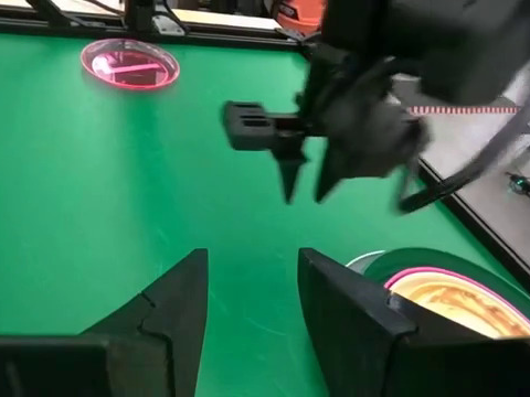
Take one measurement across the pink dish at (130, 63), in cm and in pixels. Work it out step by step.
Actual size: about 15.4 cm
Edge pixels: (82, 64), (177, 64)
Size in pixels = 177 - 82 = 95 px
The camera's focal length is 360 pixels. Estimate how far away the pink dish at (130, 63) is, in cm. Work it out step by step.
Depth = focal length * actual size / size in pixels = 360 * 15.4 / 95 = 58.4 cm
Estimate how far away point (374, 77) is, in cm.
25.0
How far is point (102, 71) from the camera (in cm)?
55.4
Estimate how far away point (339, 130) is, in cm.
27.1
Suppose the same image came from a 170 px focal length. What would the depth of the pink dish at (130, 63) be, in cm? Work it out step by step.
Depth = focal length * actual size / size in pixels = 170 * 15.4 / 95 = 27.6 cm
